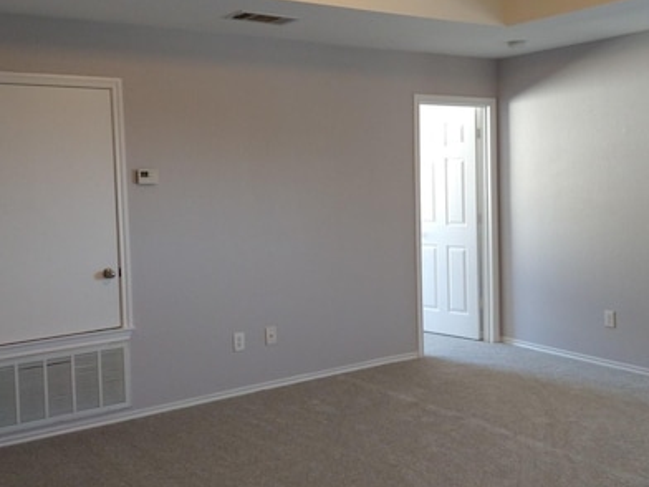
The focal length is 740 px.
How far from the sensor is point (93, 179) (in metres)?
4.35

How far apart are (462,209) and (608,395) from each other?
6.88 feet

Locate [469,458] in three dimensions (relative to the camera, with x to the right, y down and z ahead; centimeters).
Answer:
(73, 107, 372)

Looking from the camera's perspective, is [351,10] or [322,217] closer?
[351,10]

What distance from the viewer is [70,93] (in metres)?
4.24

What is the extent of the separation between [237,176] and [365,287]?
1286 mm

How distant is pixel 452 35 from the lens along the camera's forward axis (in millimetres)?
4818

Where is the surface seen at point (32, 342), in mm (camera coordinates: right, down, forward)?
(-1615, 542, 4262)

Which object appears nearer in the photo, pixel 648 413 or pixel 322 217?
pixel 648 413

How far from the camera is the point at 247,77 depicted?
4.81 meters

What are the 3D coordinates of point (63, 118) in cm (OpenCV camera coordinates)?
(-146, -70, 423)

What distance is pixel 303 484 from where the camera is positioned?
3513 millimetres

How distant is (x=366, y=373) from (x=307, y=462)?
1.60 metres

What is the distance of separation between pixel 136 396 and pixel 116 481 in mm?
959

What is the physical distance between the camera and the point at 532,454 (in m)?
3.73

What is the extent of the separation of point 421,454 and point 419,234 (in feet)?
7.23

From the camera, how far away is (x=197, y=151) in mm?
4678

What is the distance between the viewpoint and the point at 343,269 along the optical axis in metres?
5.32

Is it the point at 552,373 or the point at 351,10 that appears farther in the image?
the point at 552,373

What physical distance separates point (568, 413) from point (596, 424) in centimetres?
24

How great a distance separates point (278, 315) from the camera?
5.07 meters
